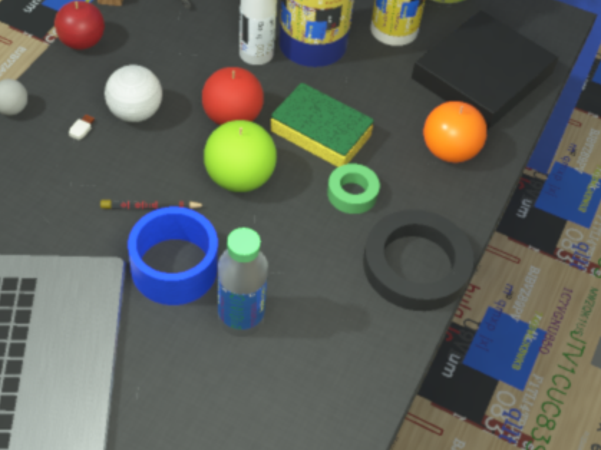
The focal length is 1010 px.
**Can you tell how far the pencil @ x=148, y=204 is from the camera? Tell me briefly.**
Depth: 1107 millimeters.

**By how much does the camera's distance to the point at x=39, y=29 exceed its distance to the bottle @ x=241, y=284? Tell me briefly.**
Just about 1182 millimeters.

**depth from camera for the point at x=115, y=202
Answer in a sentence.**
It's about 1105 millimeters away.

**Which of these is closer to the viewer: the point at x=223, y=10 or the point at x=283, y=248? Tell me briefly.**
The point at x=283, y=248, I think.

**distance the ball @ x=9, y=96 and the pencil @ x=148, y=204
Tell me briefly.**
Best guess: 216 millimeters.

**From where this photo was taken, how far away is the ball @ x=9, y=96? Tell me briefly.**
1150 millimeters.

**camera to the point at x=303, y=112 distance pls
Tell me briefly.**
About 1175 millimeters from the camera.

**Given the point at x=25, y=374 and the point at x=547, y=68, return the one closer to the camera. Tell me briefly.**
the point at x=25, y=374

